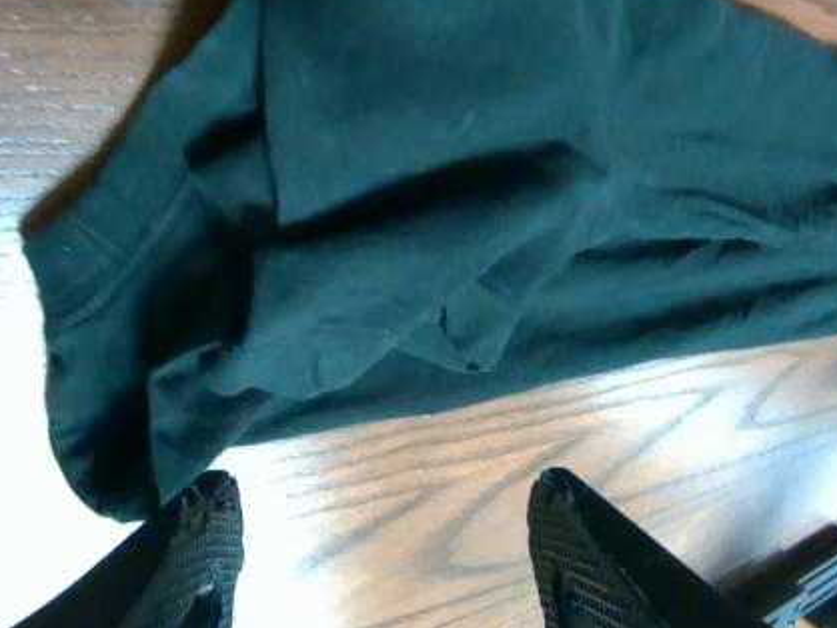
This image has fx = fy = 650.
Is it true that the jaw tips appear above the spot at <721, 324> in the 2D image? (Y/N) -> N.
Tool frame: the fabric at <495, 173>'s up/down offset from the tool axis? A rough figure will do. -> Up by 1 cm.
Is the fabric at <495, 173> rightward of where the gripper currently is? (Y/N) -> Y.
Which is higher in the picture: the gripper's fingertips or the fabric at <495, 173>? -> The fabric at <495, 173>.
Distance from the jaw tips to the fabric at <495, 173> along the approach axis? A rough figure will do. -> ~13 cm.
